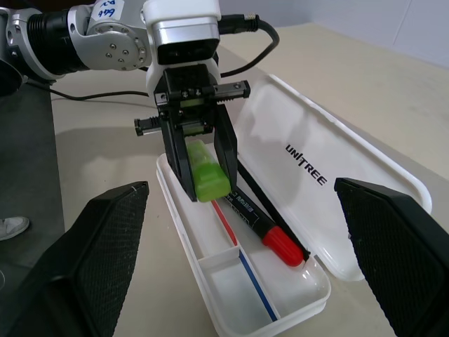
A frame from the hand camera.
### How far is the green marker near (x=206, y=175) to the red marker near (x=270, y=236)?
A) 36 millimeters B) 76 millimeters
B

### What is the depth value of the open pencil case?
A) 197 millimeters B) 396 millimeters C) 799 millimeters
A

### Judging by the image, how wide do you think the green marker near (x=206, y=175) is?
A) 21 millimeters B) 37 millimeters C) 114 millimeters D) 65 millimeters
A

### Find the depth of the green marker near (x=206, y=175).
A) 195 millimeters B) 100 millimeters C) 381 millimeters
A

